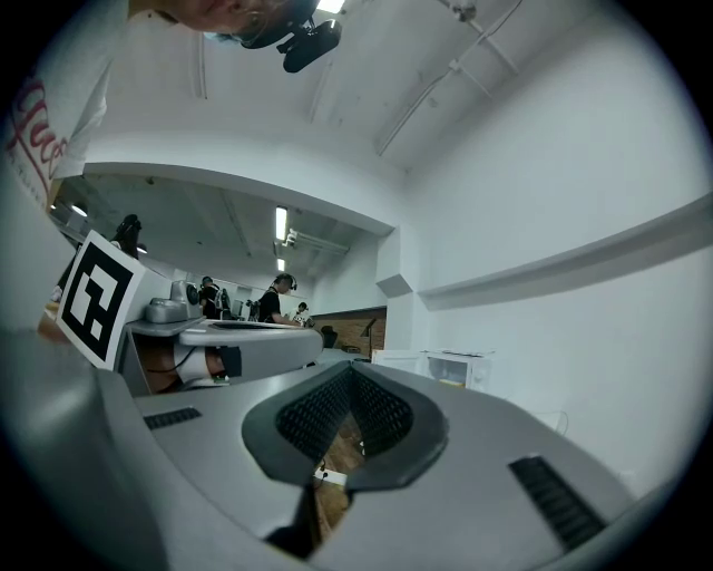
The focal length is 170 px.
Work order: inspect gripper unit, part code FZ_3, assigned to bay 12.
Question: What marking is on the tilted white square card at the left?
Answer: It has a black and white blocky square pattern, like a fiducial marker.

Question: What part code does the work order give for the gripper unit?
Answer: The part code given is FZ_3.

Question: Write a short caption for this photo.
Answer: Fisheye view of a busy white workroom

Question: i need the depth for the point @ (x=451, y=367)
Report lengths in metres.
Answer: 1.01 metres

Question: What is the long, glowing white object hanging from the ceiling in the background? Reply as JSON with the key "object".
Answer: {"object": "ceiling light"}

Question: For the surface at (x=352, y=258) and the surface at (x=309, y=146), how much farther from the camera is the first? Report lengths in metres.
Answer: 1.99 metres

